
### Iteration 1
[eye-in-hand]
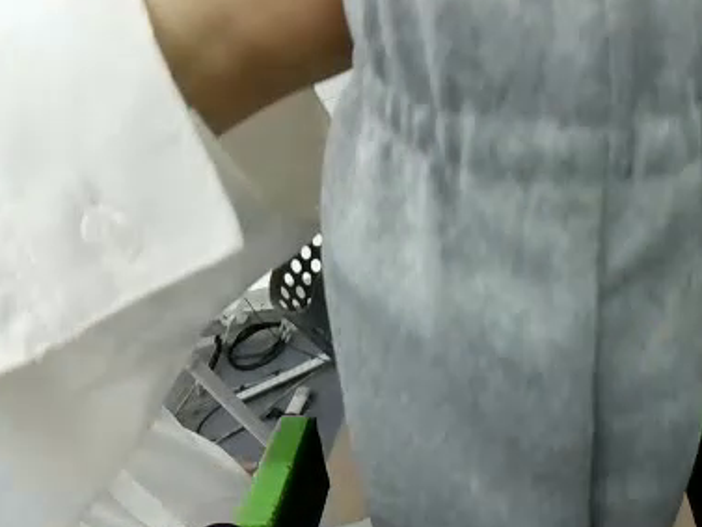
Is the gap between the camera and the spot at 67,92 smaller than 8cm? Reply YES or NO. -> NO

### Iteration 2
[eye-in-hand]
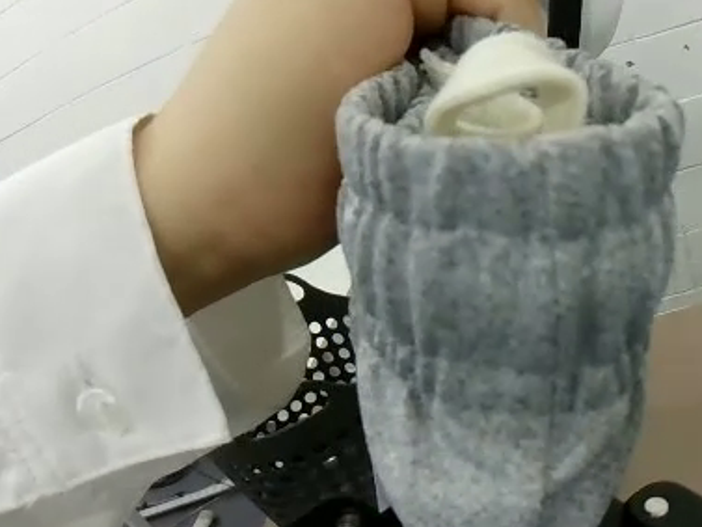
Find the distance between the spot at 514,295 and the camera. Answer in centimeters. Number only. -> 6.8
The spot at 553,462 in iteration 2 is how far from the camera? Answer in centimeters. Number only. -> 7.6
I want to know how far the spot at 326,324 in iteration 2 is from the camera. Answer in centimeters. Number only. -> 81.0
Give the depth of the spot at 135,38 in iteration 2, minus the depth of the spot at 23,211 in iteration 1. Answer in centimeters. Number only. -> 168.9
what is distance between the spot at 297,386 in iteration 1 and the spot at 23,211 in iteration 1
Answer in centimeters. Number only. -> 232.0
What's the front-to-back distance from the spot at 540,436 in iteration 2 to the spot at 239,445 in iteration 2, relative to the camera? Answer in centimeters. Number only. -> 51.2
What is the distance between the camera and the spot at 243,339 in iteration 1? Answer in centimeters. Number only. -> 284.7
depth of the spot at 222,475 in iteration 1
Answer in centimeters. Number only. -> 69.7
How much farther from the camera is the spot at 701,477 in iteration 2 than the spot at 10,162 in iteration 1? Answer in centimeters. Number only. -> 44.9
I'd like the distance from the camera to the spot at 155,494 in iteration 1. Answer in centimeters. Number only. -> 60.4
